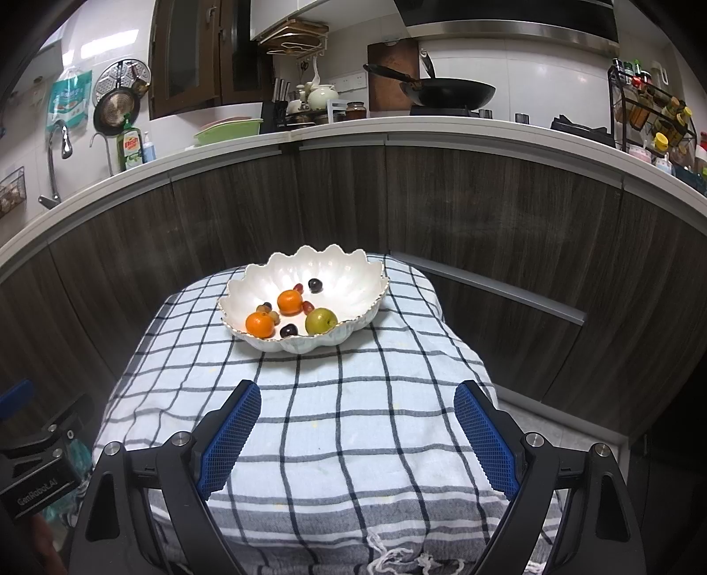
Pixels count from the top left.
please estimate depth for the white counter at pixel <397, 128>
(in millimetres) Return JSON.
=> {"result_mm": 561}
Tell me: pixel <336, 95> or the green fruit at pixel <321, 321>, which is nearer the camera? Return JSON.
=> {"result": "green fruit at pixel <321, 321>"}
